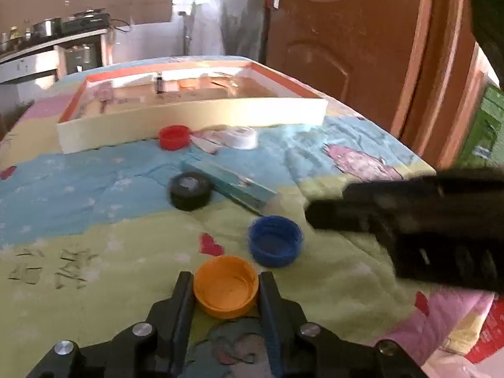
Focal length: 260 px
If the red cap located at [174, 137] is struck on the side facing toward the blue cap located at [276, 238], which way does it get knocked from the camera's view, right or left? left
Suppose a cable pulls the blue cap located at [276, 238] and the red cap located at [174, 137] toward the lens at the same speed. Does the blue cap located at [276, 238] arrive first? yes
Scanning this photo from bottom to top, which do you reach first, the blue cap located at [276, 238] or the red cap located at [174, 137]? the blue cap
